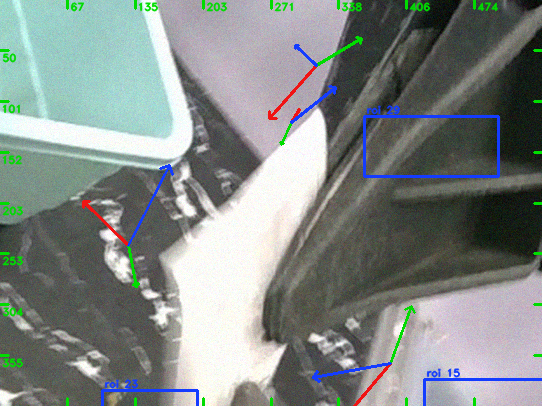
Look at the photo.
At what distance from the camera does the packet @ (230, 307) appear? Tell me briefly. The camera is separated from the packet @ (230, 307) by 0.130 metres.
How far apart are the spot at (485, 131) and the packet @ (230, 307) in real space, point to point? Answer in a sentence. The distance of the spot at (485, 131) from the packet @ (230, 307) is about 0.075 metres.
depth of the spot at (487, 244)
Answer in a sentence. The range from the camera to the spot at (487, 244) is 0.181 metres.
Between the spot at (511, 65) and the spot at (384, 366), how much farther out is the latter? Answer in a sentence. Relative to the camera, the spot at (384, 366) is deeper than the spot at (511, 65) by 0.602 metres.
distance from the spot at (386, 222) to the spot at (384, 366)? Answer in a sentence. The segment joining the spot at (386, 222) and the spot at (384, 366) has a length of 0.649 metres.
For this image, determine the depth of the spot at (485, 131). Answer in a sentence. The spot at (485, 131) has a depth from the camera of 0.171 metres.
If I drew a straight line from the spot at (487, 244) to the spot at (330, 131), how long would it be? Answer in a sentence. In the real scene, the spot at (487, 244) and the spot at (330, 131) are separated by 0.053 metres, point to point.
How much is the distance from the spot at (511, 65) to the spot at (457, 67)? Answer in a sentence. A string stretched from the spot at (511, 65) to the spot at (457, 67) would measure 0.027 metres.
